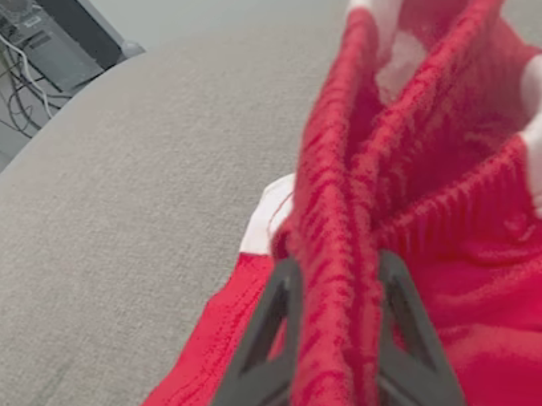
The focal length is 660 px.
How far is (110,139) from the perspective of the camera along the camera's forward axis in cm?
50.0

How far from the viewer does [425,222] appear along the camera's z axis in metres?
0.118

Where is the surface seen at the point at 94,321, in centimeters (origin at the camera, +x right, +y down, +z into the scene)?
(-8.6, 5.9, 32.8)

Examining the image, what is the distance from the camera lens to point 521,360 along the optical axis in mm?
114

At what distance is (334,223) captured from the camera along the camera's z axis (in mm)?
97

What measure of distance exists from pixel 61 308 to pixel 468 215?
0.285 meters

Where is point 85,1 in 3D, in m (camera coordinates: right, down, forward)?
(-0.276, -0.301, 1.009)

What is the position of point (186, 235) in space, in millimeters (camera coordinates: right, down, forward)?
(-42, 16, 328)

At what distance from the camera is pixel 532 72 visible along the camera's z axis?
0.434ft

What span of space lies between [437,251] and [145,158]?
333 millimetres

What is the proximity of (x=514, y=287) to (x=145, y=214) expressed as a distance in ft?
0.907

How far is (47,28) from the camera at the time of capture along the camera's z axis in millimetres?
1559

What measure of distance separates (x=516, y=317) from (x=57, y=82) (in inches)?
65.63

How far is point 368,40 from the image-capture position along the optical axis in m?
0.121

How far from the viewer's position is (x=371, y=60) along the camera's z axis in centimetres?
12.0

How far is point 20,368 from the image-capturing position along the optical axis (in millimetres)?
346
